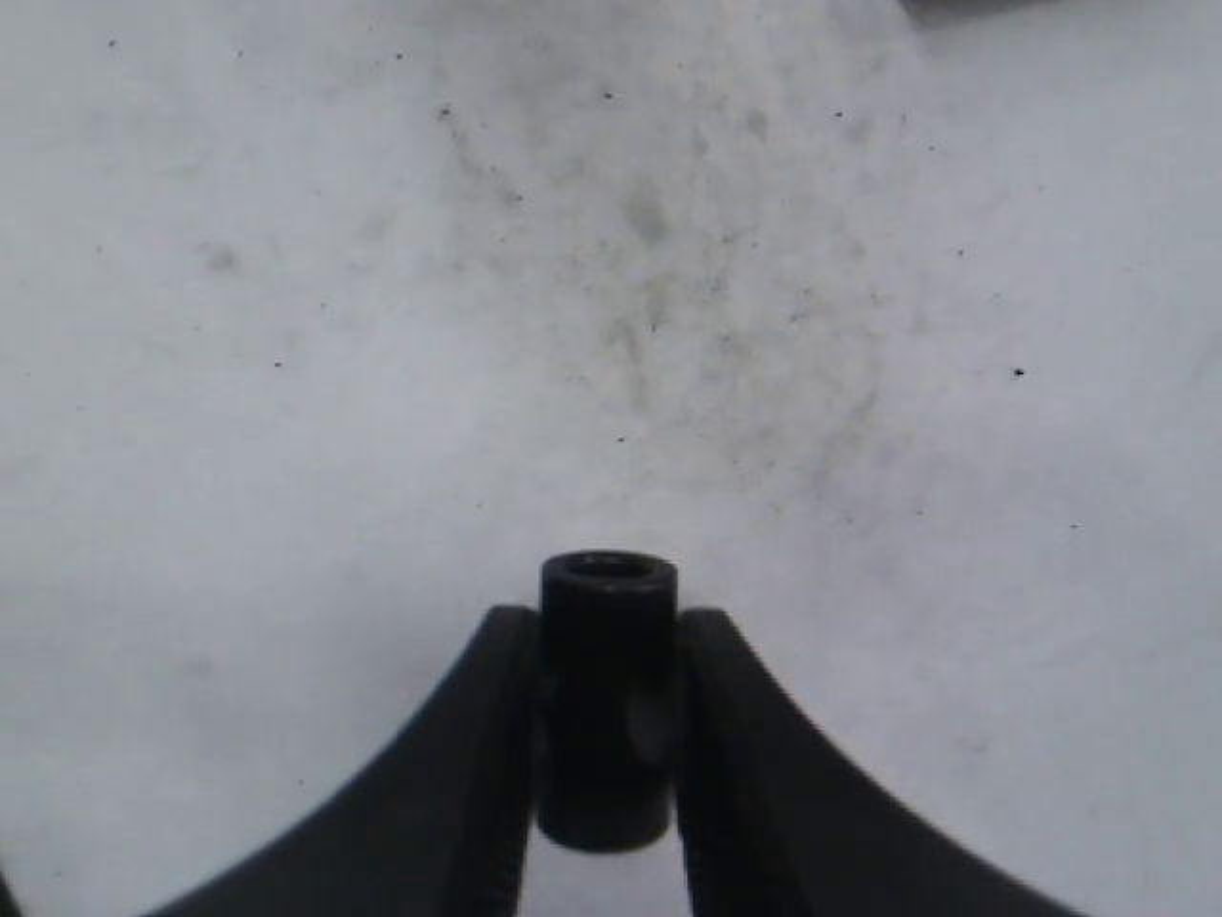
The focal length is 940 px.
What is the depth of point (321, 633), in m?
0.286
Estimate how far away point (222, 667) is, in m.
0.279
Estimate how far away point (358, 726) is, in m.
0.289
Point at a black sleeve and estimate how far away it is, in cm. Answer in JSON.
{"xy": [608, 709], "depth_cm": 10.7}
